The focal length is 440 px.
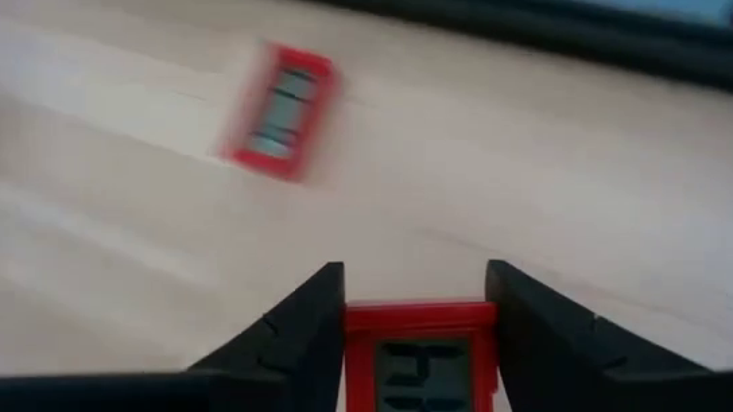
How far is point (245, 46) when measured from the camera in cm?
25.8

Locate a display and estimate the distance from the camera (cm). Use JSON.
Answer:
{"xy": [419, 377], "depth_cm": 9.4}

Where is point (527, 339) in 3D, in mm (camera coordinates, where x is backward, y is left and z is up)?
(-79, -30, -25)

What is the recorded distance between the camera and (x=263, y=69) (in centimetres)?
25.1

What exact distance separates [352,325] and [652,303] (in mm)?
151

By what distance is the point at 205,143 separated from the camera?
9.75 inches

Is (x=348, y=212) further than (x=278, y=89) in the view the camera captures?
No

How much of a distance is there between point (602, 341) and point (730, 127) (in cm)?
18.5

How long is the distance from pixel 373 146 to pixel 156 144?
128 mm

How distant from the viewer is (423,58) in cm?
23.1

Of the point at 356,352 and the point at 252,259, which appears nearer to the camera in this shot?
the point at 356,352

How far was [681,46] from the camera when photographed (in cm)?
19.3

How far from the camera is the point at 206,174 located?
0.243 m

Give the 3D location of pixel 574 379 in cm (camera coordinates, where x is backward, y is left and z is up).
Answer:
(-6.4, -3.1, -2.6)

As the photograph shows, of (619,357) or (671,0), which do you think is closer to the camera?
(619,357)

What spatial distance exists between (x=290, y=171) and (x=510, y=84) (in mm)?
120

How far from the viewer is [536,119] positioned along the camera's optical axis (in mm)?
209

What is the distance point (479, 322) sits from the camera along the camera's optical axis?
0.094 metres
